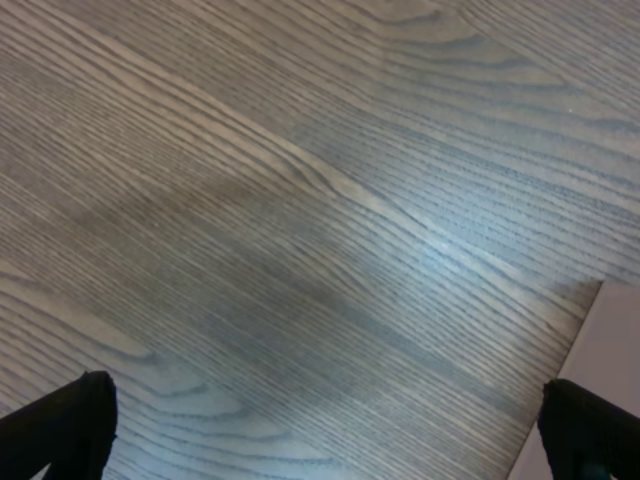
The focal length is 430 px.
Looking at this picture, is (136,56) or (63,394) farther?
(136,56)

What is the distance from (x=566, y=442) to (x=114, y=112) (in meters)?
0.298

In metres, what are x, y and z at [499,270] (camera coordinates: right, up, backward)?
(0.115, -0.019, -0.272)

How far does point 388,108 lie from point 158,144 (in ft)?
0.494

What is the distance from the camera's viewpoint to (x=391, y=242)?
276 mm

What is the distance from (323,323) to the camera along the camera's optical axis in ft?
0.909

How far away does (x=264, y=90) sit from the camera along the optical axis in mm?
280

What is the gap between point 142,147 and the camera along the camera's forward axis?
0.283m

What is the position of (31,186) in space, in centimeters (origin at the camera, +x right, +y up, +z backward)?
(-18.8, 3.5, -28.7)

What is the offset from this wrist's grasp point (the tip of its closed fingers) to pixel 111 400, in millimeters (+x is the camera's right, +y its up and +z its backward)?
(-48, -1, -1)

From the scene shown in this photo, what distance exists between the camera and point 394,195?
276 millimetres

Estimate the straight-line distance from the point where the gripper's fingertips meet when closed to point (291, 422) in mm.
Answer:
201

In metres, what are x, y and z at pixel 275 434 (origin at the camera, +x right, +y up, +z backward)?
(-0.028, -0.125, -0.278)

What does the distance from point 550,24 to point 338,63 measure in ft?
0.456

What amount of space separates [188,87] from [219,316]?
0.490ft

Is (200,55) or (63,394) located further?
(200,55)

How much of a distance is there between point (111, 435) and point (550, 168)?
0.906 feet

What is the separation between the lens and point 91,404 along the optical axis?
0.283ft

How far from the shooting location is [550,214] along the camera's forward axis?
271mm

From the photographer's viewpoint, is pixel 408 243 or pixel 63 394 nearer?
pixel 63 394

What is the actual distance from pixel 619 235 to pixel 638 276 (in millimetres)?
29

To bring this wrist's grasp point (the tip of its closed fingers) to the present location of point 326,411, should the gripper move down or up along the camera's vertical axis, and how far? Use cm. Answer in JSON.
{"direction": "down", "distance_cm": 7.5}

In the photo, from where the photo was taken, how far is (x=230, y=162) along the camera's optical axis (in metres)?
0.281

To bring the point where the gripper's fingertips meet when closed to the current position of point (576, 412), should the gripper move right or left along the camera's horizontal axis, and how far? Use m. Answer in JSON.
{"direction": "right", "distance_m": 0.047}

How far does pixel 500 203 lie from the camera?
0.895 ft
